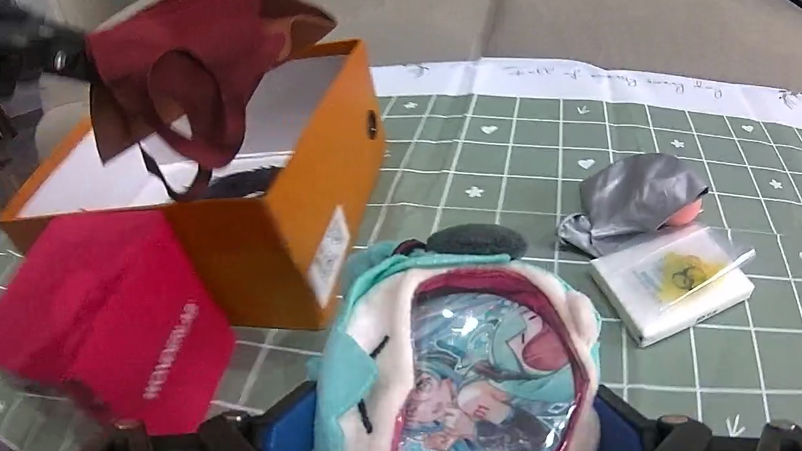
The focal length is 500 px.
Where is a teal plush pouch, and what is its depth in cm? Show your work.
Position in the image: (463, 378)
Edge pixels: (316, 381), (598, 364)
Span in the image = √((598 − 316)² + (381 − 364)²) = 283 px
Actual span ≈ 7.6 cm
Depth = focal length × actual span / span in the image = 500 × 7.6 / 283 = 13.4 cm
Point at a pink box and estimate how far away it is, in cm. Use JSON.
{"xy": [105, 318], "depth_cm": 19.6}
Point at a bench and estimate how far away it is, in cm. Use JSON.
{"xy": [696, 146], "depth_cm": 42.1}
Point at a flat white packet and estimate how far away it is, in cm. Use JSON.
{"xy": [668, 293], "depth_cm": 28.8}
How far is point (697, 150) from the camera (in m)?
0.415
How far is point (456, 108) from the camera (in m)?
0.490
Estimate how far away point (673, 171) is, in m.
0.314
